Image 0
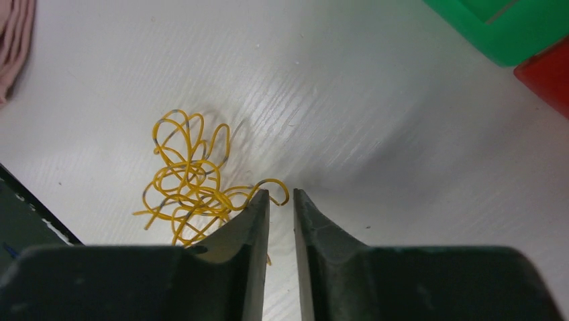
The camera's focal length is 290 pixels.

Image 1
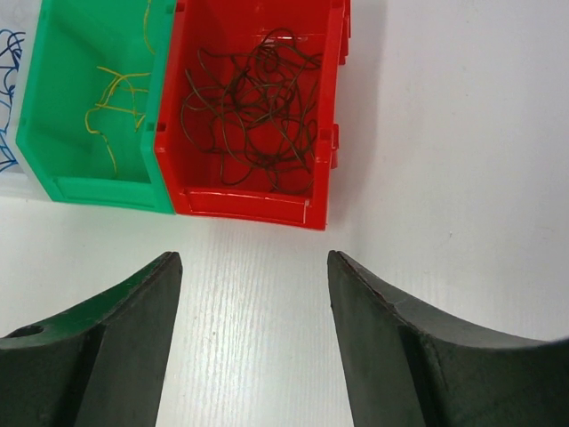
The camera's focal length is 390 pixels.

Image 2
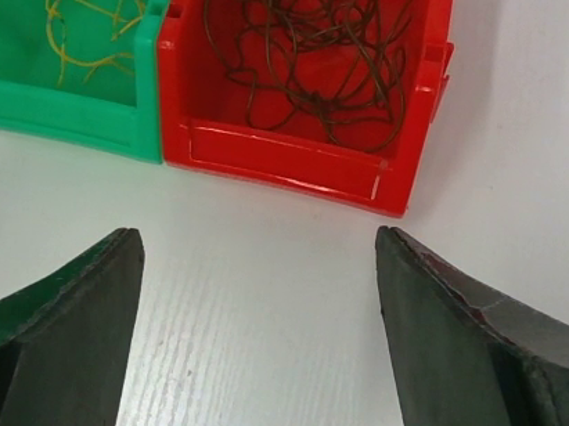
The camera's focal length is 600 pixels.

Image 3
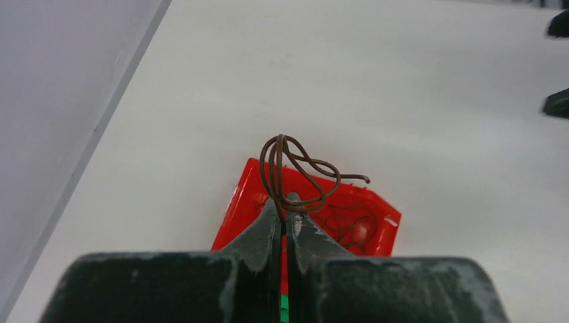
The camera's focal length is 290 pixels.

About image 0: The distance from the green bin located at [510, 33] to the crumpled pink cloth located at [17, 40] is 27.0 cm.
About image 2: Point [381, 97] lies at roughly 30.6 cm from the camera.
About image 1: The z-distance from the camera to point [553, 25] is 30.2 cm.
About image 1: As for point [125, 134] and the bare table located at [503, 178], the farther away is point [125, 134].
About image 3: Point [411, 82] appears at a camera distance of 42.0 cm.
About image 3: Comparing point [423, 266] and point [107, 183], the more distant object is point [107, 183].
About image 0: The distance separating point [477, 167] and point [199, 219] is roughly 15.3 cm.
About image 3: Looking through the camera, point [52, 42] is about 38.6 cm away.
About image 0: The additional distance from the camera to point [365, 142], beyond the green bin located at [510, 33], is 5.6 cm.
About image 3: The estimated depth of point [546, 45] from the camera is 41.5 cm.
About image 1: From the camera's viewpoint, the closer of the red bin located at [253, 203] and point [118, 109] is the red bin located at [253, 203].
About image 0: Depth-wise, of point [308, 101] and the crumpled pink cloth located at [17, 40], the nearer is point [308, 101].
